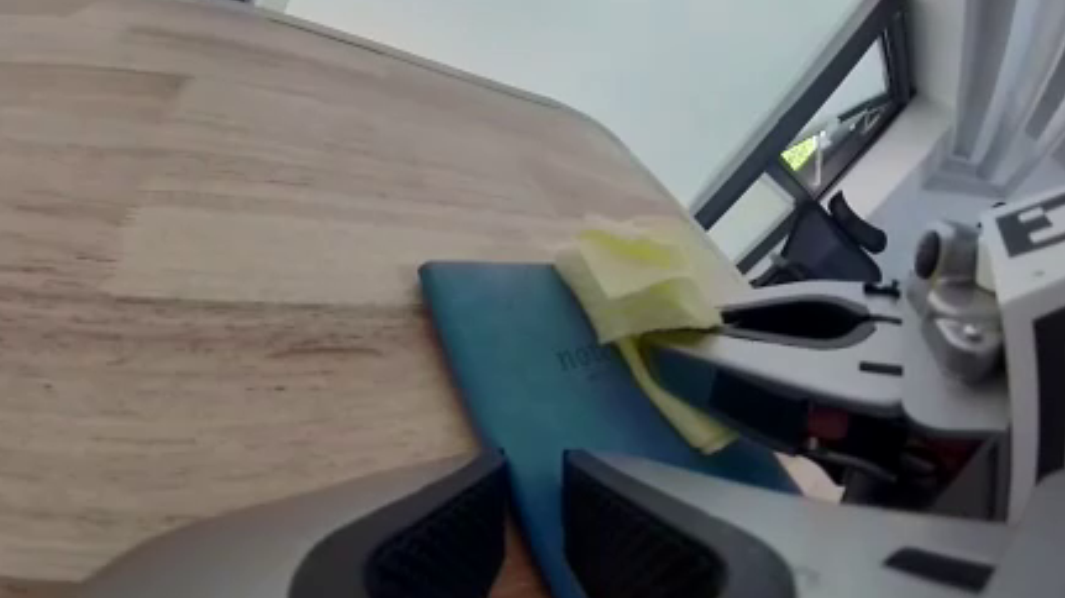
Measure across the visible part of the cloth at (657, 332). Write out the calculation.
Actual span ≈ 4.8 cm
Opposite edges: (621, 355), (716, 297)
Apparent span = √((716 − 621)² + (355 − 297)²) = 111 px
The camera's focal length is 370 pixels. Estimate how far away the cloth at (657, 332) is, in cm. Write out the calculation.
Distance from the camera = focal length × actual span / apparent span = 370 × 4.8 / 111 = 16.0 cm
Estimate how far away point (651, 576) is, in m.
0.062
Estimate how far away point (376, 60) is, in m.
0.294
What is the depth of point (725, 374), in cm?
12.0
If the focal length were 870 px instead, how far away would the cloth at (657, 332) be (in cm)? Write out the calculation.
Distance from the camera = focal length × actual span / apparent span = 870 × 4.8 / 111 = 37.6 cm
